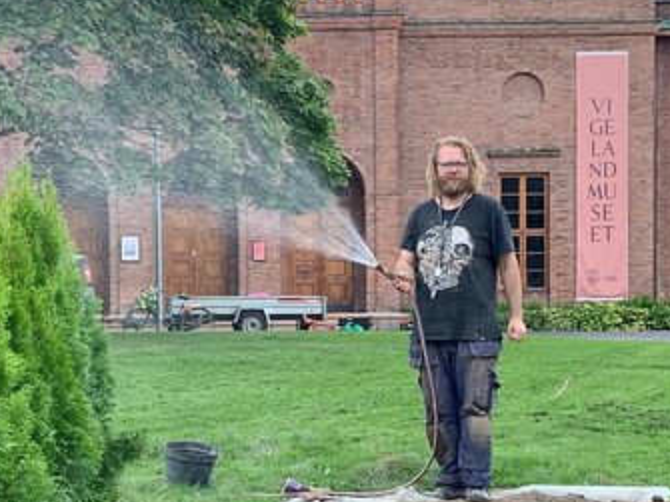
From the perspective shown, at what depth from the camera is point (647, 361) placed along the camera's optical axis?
51.7 ft

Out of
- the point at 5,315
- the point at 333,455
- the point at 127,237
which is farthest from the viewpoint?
the point at 127,237

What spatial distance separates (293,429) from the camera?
934 cm

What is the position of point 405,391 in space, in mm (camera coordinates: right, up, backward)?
(717, -1438, -11962)

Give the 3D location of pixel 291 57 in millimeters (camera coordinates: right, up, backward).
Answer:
(-754, 3280, -20202)

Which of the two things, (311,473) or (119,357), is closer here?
(311,473)

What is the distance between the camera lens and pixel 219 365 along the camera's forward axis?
1509 centimetres

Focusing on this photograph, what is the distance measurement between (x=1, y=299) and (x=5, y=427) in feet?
1.23

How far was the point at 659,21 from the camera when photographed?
30.6m

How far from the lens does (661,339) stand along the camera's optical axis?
883 inches

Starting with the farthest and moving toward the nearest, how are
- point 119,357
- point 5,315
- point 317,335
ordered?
point 317,335, point 119,357, point 5,315

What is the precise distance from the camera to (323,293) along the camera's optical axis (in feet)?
98.9

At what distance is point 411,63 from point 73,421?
26.8 meters

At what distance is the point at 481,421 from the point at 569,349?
475 inches

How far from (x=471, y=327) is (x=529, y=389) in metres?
6.00

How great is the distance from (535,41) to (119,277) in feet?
39.2

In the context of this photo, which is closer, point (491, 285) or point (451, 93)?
point (491, 285)

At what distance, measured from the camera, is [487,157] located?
2973cm

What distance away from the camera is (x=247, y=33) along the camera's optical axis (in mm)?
18485

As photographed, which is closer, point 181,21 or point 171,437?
point 171,437

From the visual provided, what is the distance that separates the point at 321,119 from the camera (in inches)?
785

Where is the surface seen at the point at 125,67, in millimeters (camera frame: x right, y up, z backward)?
(-2982, 2597, -16787)

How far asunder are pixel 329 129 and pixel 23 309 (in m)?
17.2
